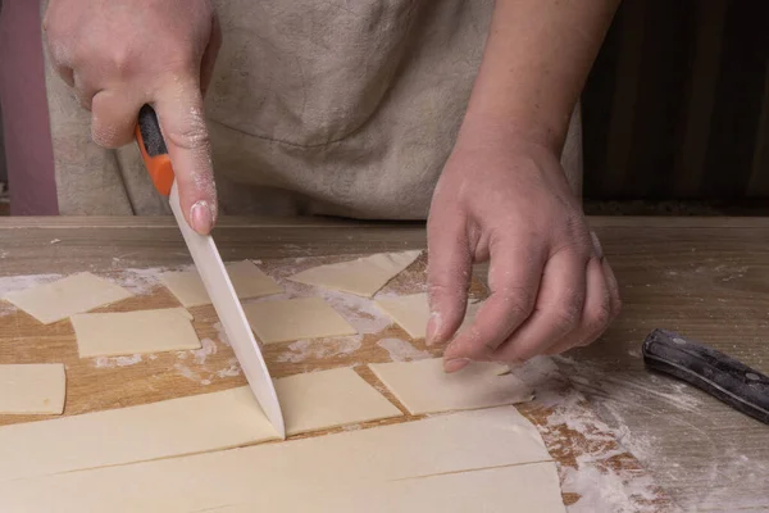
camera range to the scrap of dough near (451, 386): 0.75 m
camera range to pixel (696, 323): 0.85 m
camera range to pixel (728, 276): 0.93 m
